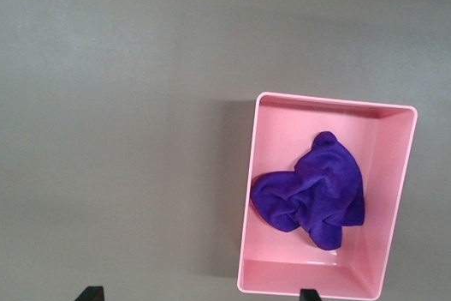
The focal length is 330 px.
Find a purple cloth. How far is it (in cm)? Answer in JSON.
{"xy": [319, 196], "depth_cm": 58.0}
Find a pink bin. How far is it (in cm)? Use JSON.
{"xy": [281, 263], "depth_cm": 63.1}
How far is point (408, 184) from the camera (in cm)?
60.5
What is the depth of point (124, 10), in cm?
53.4
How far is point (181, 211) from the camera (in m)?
0.607
